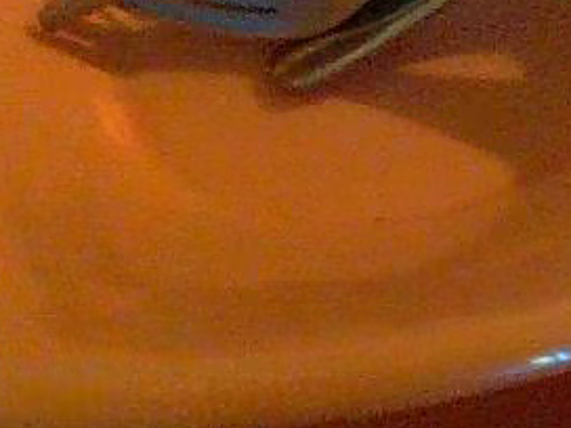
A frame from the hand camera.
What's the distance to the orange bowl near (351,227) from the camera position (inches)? 3.7 inches
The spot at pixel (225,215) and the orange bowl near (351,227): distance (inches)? 0.6 inches
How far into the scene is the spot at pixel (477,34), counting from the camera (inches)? 4.4 inches
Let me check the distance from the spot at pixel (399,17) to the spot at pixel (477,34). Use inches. 0.4 inches
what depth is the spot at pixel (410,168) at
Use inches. 4.0 inches
